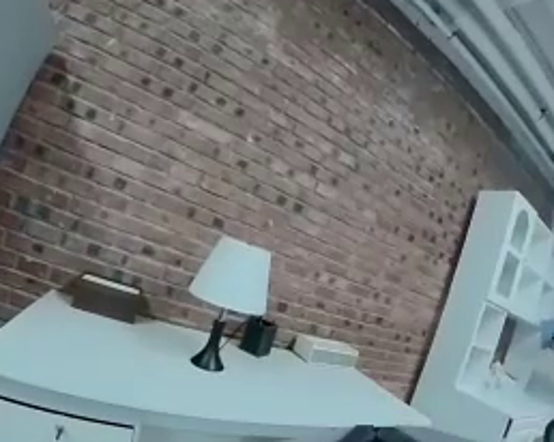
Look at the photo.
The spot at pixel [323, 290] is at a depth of 1.4 meters.
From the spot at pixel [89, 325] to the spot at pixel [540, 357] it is 2.7 meters.
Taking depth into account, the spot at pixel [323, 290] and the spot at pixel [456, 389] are 0.9 meters apart.
